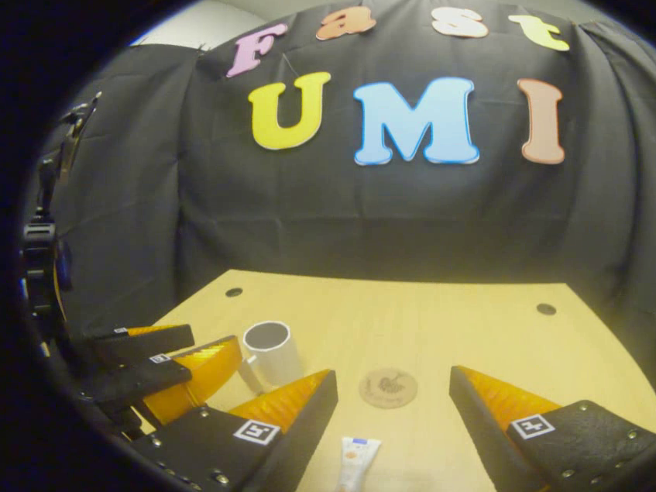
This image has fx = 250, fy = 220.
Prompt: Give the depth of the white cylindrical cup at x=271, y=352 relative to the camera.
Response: Approximately 31.6 cm.

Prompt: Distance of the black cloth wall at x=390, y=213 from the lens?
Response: Roughly 70.3 cm from the viewpoint.

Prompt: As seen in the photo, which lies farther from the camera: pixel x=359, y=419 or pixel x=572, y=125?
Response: I think pixel x=572, y=125.

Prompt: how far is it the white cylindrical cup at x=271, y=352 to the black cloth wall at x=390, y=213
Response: I'd say 54.5 cm.

